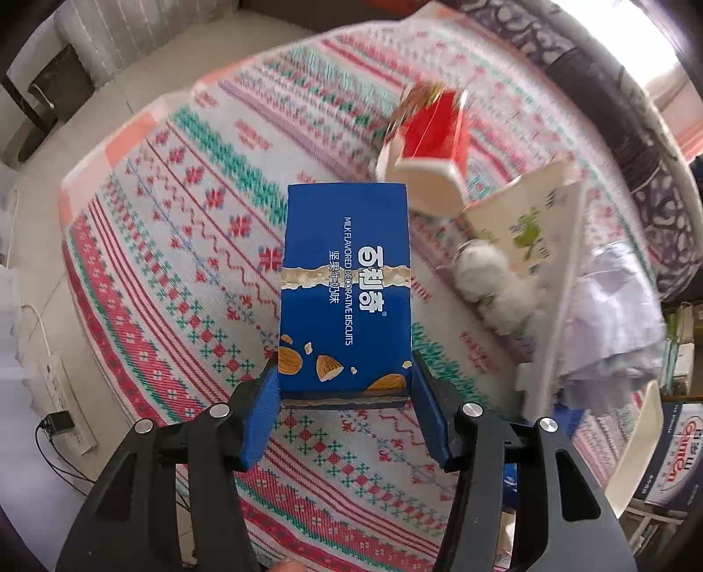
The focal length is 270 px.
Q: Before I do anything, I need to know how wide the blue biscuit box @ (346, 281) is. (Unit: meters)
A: 0.051 meters
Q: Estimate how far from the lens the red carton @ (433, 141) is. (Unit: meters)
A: 0.135 meters
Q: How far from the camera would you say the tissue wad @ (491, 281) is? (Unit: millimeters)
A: 136 millimeters
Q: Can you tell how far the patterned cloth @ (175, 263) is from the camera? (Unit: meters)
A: 0.143 meters
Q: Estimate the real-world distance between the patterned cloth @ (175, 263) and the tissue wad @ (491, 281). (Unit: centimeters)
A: 18.7 centimeters
